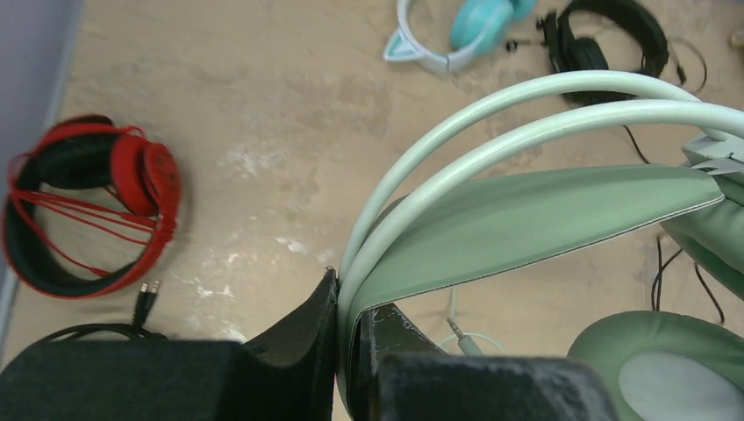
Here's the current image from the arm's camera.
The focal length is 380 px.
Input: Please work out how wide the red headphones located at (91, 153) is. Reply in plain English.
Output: Close to 16.4 cm.
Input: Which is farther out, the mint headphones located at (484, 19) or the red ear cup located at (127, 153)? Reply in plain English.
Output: The mint headphones sits farther back.
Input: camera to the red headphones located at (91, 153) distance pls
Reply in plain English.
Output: Maybe 36.1 cm.
